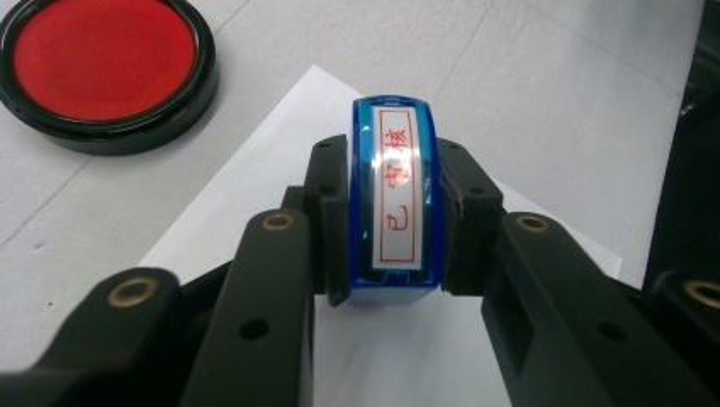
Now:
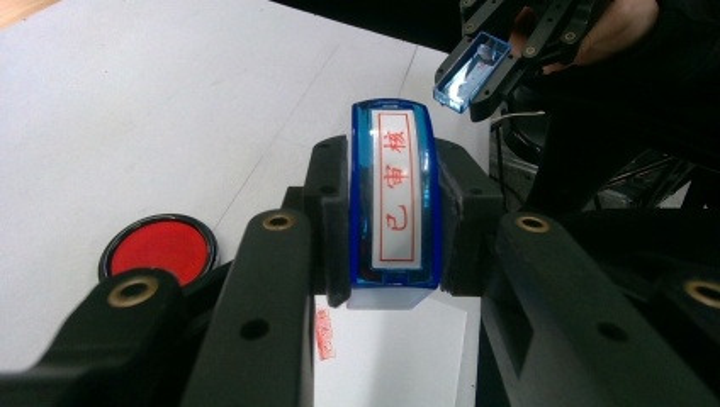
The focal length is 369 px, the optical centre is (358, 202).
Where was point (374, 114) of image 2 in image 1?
moved
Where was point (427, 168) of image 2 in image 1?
moved
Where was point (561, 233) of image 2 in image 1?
on the gripper
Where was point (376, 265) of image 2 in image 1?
moved
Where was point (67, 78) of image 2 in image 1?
out of view
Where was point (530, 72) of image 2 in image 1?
moved
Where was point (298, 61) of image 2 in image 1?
out of view
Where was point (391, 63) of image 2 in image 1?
out of view
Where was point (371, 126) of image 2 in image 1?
moved
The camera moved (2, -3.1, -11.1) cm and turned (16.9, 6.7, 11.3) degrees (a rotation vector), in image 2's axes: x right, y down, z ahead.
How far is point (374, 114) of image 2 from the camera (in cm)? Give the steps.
Same point in image 1: it moved, so can't triangulate
Depth: about 10.6 cm
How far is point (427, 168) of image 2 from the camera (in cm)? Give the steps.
Same point in image 1: it moved, so can't triangulate
Depth: about 9.8 cm
